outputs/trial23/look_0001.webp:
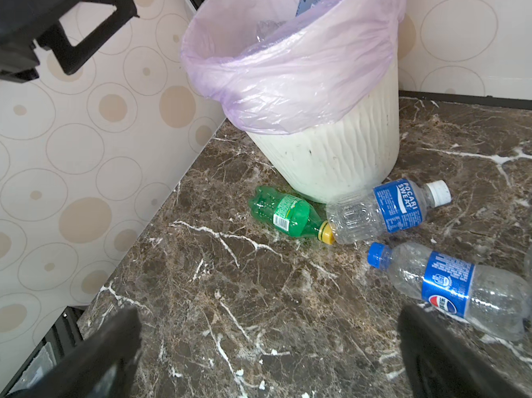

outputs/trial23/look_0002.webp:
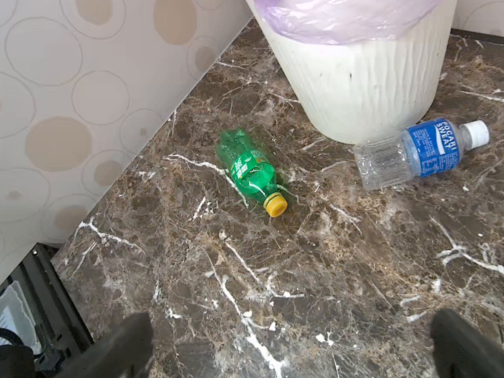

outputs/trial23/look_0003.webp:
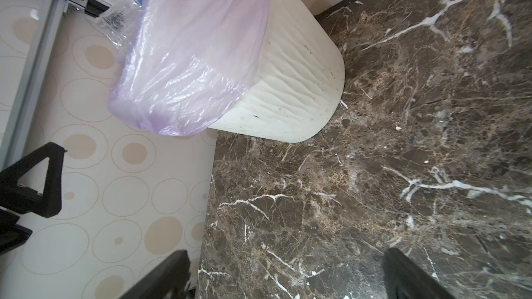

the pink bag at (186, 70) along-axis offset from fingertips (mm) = 130
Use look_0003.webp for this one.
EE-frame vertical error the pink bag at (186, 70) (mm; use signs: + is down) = -63
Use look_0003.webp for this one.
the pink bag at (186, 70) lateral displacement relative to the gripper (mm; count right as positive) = -89
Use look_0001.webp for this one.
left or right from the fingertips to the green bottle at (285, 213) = right
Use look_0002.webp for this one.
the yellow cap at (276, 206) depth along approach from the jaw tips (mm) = 273
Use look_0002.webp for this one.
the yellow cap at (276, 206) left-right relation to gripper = left
